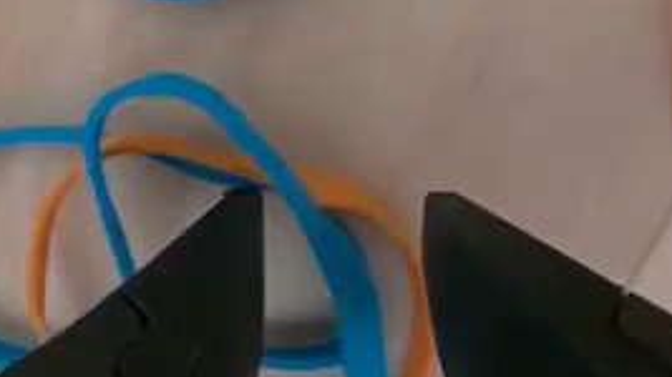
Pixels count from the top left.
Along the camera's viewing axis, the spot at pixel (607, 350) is 6.8 centimetres out.
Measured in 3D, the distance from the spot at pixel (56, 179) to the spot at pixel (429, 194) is 5.2 centimetres.
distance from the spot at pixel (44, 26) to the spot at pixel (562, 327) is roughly 7.5 centimetres
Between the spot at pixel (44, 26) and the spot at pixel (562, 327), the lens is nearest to the spot at pixel (562, 327).
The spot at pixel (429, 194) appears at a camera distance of 11.0 centimetres.
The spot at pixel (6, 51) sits 10.6 centimetres from the camera.
